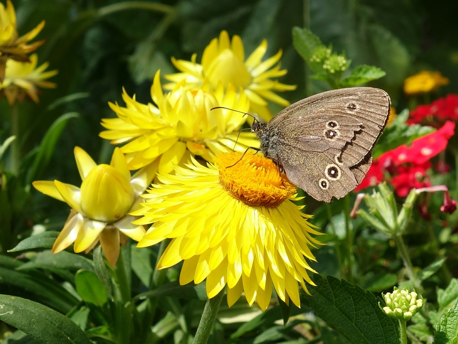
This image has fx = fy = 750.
**the red flower cluster @ (409,163) or the yellow flower center disc nearer to camera**
yellow flower center disc

**Does the brown butterfly fit in 2 in of space side to side? (Y/N)**
Y

**How far away from the viewer does the brown butterfly sit? Use inches. No need to be exact. Leave out the unit.**
6

